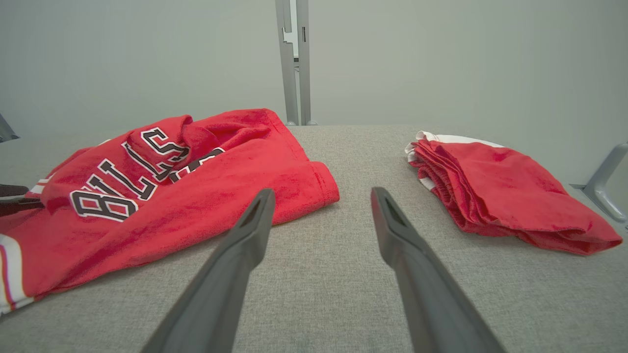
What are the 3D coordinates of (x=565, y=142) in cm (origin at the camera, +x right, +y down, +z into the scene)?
(84.9, -11.3, 78.1)

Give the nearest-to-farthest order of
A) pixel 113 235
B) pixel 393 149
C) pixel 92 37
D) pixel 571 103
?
pixel 113 235 → pixel 393 149 → pixel 92 37 → pixel 571 103

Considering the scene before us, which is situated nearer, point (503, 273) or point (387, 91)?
point (503, 273)

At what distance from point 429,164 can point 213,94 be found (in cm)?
67.0

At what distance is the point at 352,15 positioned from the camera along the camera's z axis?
0.618m

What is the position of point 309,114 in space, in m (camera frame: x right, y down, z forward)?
(-0.012, -0.196, 0.777)

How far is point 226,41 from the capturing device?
25.65 inches

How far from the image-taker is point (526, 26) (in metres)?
0.609

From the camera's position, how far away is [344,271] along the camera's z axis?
208 mm

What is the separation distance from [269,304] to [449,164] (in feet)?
0.721

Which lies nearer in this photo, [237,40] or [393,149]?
[393,149]

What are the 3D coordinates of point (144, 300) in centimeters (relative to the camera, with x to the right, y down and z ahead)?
(-13.5, 10.0, 18.9)

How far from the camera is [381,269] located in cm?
20.9

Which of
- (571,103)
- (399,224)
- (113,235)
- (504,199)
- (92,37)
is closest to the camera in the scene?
(399,224)

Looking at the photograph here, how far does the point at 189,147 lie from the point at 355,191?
209 mm

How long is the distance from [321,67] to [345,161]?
1.495 ft

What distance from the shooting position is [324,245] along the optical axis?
0.744ft

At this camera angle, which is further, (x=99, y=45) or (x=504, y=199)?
(x=99, y=45)

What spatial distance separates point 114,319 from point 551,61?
3.438ft

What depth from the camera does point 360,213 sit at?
0.851 ft

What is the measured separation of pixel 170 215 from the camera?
0.739 feet

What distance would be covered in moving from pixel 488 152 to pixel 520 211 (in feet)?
0.328

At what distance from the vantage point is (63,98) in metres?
0.728
